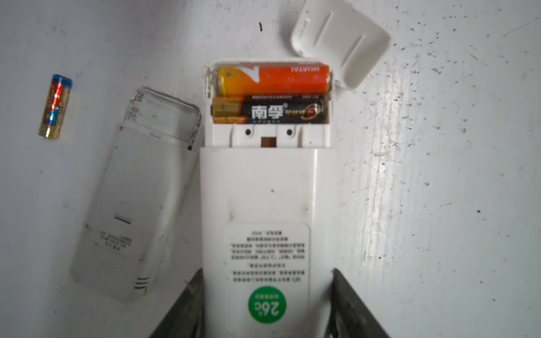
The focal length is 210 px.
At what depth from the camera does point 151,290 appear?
0.151 metres

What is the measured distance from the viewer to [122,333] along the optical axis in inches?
5.97

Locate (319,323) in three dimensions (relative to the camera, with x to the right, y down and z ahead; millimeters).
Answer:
(19, 57, 85)

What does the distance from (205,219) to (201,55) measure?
0.118 m

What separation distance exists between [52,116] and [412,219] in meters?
0.260

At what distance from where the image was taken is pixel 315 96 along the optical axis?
7.9 centimetres

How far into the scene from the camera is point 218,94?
80mm

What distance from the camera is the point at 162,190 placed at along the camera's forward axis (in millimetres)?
133

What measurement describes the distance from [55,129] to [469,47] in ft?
0.970

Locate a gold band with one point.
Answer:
(227, 111)

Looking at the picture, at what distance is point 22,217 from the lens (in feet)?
0.499

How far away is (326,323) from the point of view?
8.7 cm

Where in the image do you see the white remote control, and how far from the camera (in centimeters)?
(261, 187), 7.7 centimeters

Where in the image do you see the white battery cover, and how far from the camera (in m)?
[341, 40], 0.137 m

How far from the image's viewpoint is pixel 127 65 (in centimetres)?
14.8

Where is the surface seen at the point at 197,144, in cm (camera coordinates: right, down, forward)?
(-5.0, -1.6, 14.1)

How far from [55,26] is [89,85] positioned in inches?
2.00
